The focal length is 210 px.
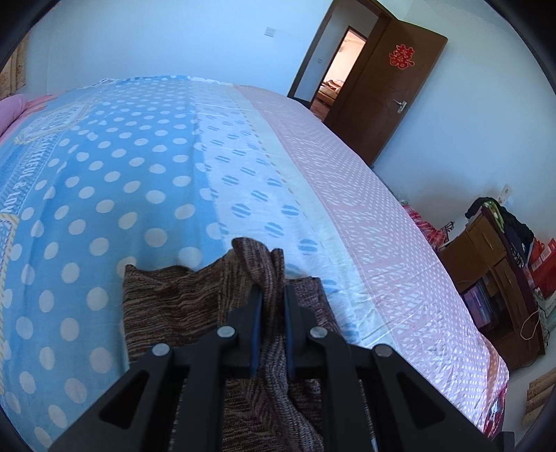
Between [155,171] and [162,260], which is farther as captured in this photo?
[155,171]

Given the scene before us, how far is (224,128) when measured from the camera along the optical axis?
1.613 feet

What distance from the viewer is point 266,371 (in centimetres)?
8.8

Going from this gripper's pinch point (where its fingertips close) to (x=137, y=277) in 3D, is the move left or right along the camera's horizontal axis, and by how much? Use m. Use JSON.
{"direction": "left", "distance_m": 0.142}

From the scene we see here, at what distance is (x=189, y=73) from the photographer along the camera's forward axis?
1310 mm

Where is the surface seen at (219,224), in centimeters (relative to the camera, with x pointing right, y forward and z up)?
(-7.4, 29.5, 1.9)

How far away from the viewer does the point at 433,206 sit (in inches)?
60.66

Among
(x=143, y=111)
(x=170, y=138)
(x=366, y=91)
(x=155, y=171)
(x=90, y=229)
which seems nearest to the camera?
(x=90, y=229)

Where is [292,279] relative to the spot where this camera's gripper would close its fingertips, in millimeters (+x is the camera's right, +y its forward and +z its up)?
(28, 151, -21)

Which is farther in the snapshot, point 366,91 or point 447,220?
point 366,91

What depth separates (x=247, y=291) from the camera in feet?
0.386

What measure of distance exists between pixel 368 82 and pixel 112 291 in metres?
2.712

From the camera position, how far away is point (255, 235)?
30.6 centimetres

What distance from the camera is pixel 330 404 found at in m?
0.042

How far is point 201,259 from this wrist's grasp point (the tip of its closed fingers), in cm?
15.1

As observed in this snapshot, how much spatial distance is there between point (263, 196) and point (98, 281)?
11.47 inches

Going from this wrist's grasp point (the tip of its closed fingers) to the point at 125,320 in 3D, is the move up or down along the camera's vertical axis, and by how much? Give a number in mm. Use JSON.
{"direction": "down", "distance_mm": 47}

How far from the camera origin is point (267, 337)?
97 millimetres

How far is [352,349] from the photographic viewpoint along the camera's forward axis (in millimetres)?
66

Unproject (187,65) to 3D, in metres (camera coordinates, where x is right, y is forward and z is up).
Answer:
(-0.703, 1.240, 1.438)

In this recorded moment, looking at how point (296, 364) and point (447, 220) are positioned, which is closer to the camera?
point (296, 364)

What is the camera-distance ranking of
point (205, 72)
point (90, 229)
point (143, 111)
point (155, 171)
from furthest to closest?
point (205, 72)
point (143, 111)
point (155, 171)
point (90, 229)

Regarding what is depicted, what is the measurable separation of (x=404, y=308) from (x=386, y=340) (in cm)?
8.9

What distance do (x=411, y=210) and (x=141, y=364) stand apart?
205.1 cm

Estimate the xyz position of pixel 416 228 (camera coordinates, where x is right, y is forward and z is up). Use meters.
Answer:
(0.445, 0.543, 0.029)

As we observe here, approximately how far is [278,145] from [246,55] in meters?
1.613

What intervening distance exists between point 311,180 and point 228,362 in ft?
1.479
